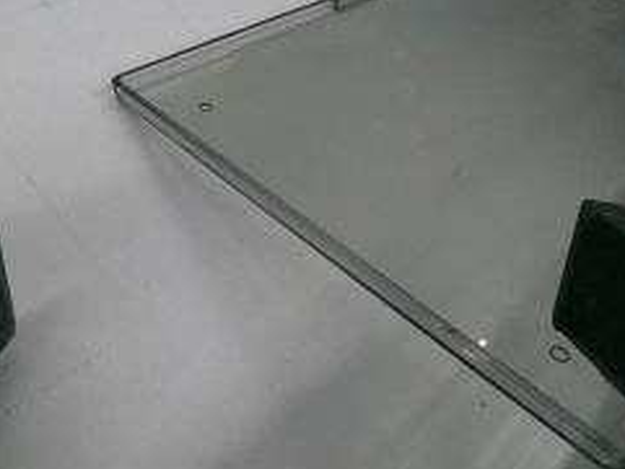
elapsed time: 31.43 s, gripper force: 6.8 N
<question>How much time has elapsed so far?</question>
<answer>31.43 seconds</answer>
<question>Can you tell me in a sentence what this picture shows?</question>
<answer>A clear, grey-tinted flat panel with a raised edge lies on a pale surface, with dark gripper fingers at the sides of the view.</answer>
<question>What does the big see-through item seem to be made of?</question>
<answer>It seems to be made of clear plastic.</answer>
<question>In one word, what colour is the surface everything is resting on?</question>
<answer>White</answer>
<question>How far from the lid at (x=431, y=143) is the point at (x=442, y=27)?</question>
<answer>5.7 centimeters</answer>
